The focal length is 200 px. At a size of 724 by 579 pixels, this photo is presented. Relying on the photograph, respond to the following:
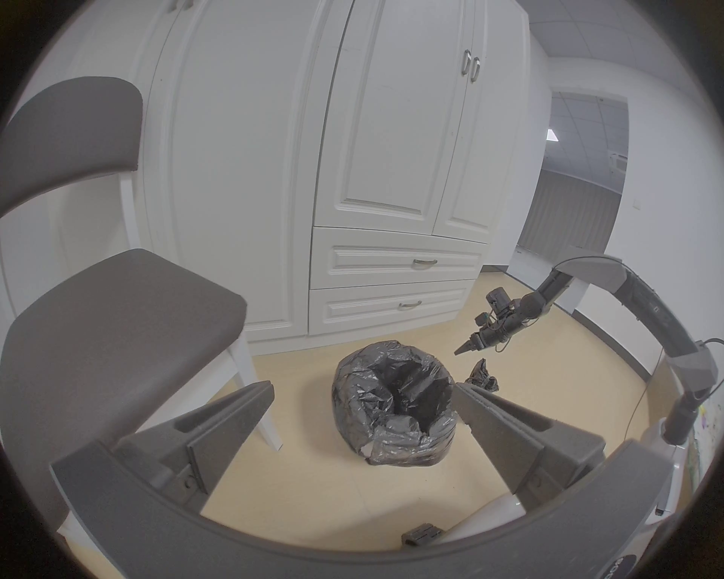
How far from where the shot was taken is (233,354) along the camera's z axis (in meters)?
0.19

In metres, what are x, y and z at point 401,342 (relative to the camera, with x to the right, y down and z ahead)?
(0.170, 0.224, 0.809)

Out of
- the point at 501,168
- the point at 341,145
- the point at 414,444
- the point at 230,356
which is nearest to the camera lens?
the point at 230,356

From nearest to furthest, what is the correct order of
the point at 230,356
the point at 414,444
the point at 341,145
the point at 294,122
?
1. the point at 230,356
2. the point at 414,444
3. the point at 294,122
4. the point at 341,145

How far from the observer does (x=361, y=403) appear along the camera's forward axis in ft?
1.01

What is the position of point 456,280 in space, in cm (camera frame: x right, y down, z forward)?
(42.5, -4.2, 82.5)

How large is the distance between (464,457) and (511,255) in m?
2.44

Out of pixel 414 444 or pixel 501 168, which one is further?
pixel 501 168

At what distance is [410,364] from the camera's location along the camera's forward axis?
1.384 ft

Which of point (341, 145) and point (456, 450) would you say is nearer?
point (341, 145)

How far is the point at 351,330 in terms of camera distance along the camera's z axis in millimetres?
722

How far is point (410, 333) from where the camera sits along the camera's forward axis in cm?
86.8

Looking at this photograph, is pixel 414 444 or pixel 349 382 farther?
pixel 349 382

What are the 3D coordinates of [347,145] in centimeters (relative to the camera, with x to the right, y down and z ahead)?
(-3.4, -33.6, 39.1)

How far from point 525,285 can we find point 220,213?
2.74 m

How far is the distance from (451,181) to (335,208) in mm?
395

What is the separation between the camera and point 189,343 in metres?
0.12

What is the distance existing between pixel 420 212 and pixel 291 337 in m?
0.58

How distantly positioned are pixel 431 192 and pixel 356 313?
469 millimetres

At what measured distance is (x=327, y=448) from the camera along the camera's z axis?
0.41 meters

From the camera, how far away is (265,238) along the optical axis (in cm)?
43.2

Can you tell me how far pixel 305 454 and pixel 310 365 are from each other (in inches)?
11.62

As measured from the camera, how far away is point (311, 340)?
0.67m
